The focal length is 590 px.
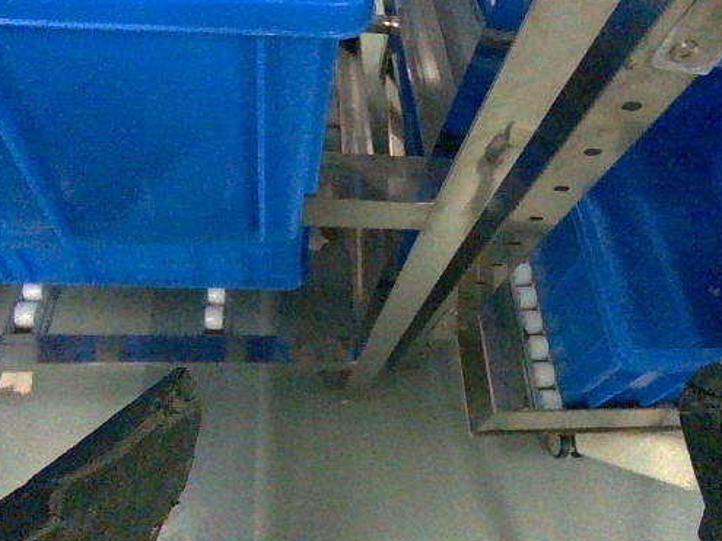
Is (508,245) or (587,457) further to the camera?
(587,457)

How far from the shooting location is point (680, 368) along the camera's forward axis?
53.9 centimetres

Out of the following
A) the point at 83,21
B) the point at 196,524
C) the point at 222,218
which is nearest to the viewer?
the point at 83,21

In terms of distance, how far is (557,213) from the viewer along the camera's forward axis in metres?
0.476

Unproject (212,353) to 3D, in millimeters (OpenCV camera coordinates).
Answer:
(-182, 102, 731)

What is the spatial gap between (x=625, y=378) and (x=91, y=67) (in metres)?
0.556

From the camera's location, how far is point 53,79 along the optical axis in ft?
0.689

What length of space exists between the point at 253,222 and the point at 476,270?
1.062 ft

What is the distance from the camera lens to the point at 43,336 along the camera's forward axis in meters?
0.719

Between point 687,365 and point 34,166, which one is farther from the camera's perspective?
point 687,365

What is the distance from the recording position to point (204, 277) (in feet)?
2.463

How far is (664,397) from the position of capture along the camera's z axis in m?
0.657

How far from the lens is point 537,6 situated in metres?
0.234

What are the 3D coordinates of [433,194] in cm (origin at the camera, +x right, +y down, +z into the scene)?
(4.8, -5.0, 37.9)

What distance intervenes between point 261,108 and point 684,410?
18.4cm

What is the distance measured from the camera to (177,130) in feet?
0.789

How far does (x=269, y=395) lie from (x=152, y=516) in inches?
35.13

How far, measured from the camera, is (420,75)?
0.457 metres

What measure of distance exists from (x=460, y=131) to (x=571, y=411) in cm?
44.7

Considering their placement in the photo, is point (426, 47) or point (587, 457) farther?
point (587, 457)

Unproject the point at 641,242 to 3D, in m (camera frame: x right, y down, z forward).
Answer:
(0.398, -0.040, 0.810)

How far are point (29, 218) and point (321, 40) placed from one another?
0.553 feet

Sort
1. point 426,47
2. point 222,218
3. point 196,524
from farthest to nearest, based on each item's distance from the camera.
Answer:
1. point 196,524
2. point 426,47
3. point 222,218
